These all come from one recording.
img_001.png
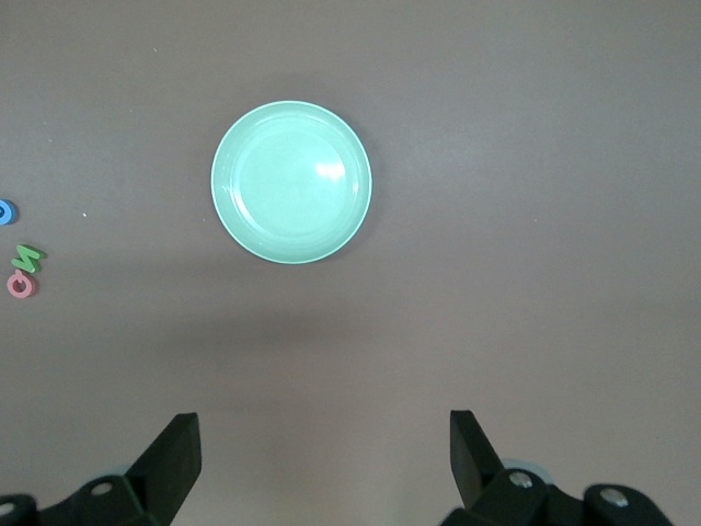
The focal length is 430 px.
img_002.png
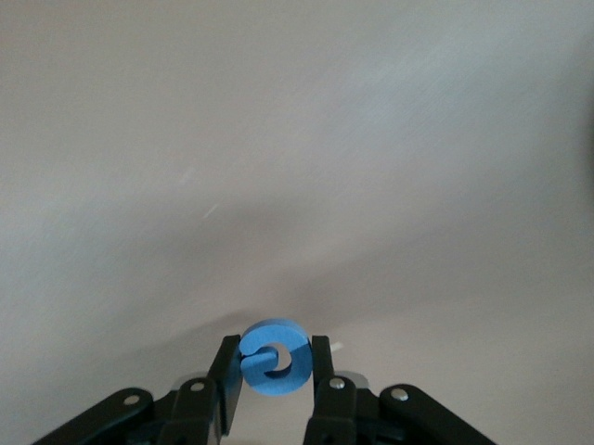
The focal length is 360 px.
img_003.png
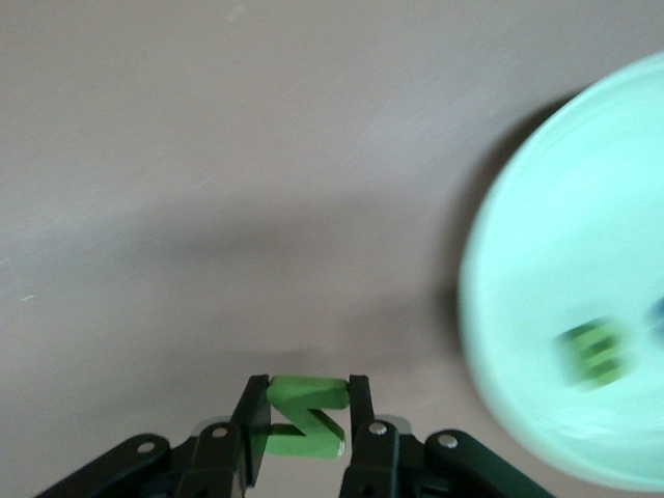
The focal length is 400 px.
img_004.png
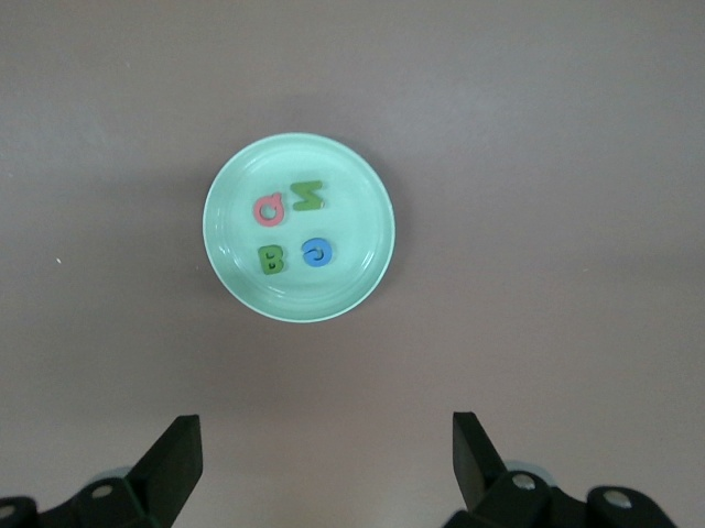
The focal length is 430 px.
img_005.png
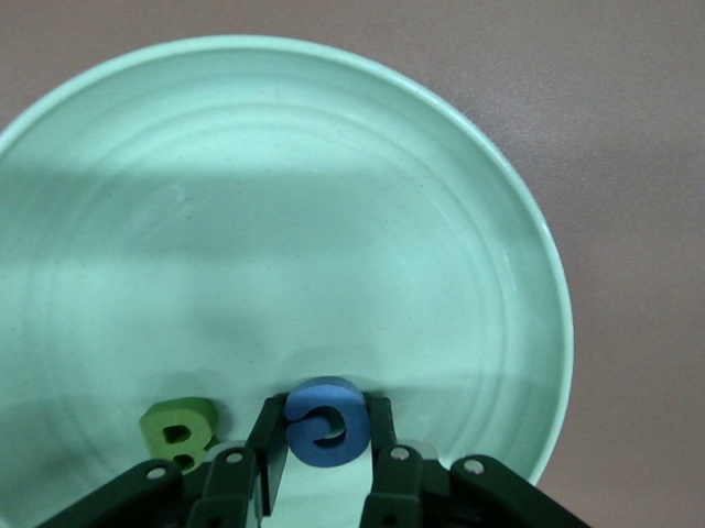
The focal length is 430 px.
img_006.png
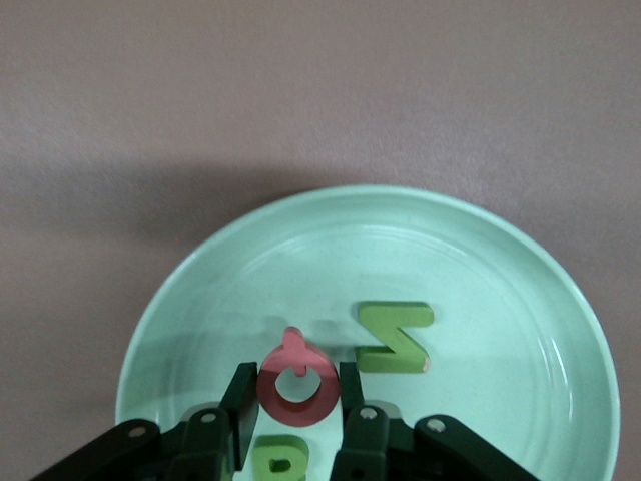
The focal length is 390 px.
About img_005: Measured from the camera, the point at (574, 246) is 5.9 inches away.
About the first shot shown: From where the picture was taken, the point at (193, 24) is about 20.4 inches away.
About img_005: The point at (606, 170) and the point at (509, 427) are 3.7 inches apart.
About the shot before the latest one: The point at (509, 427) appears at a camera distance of 5.7 inches.
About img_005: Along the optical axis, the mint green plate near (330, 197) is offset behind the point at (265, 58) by 0.9 inches.
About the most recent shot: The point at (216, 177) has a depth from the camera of 6.5 inches.
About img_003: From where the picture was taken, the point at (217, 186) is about 7.8 inches away.
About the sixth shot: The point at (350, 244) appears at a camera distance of 6.4 inches.
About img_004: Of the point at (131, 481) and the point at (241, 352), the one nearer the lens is the point at (131, 481).
